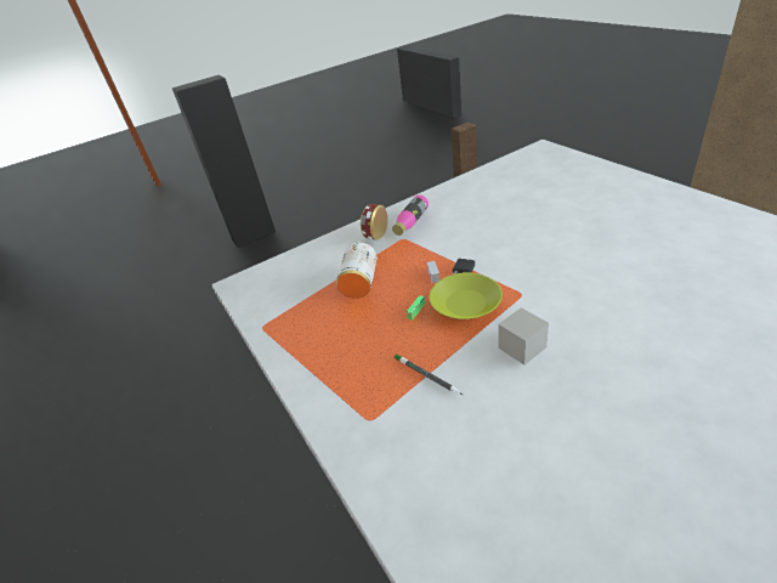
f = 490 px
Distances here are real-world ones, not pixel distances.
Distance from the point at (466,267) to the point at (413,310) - 0.170 m
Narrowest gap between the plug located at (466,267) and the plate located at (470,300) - 0.014 m
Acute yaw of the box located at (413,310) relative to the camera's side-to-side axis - 58°
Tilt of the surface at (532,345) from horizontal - 89°
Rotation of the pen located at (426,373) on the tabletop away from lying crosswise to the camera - 43°
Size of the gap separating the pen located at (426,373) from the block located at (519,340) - 0.120 m
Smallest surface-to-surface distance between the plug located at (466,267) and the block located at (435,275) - 0.029 m
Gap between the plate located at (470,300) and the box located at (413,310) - 0.012 m
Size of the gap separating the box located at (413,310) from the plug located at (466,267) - 0.096 m
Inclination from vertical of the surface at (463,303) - 90°
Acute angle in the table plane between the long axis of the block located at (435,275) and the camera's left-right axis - 83°
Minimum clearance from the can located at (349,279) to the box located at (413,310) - 0.101 m
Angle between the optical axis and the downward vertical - 52°
